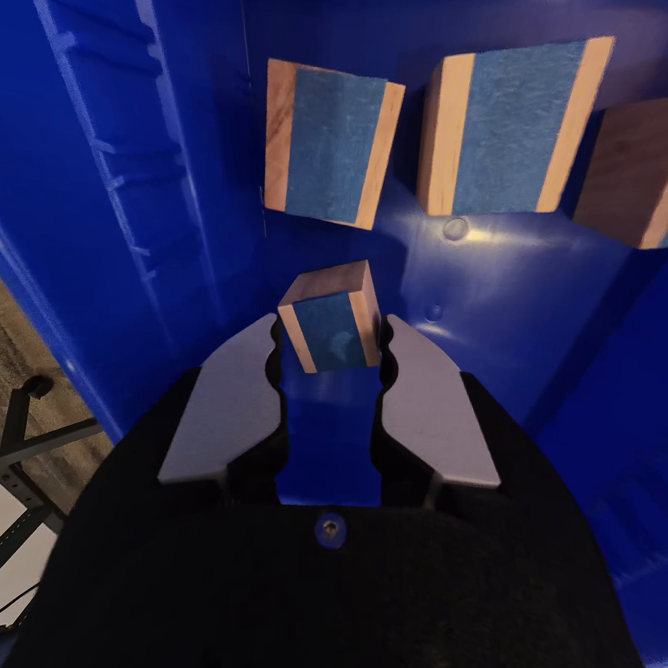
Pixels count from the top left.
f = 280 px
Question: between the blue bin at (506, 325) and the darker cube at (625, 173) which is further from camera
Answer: blue bin

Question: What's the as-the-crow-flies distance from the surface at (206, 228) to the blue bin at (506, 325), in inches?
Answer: 6.0

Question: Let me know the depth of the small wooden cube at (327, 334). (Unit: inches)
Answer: 4.9

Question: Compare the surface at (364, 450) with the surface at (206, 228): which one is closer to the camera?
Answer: surface at (206, 228)

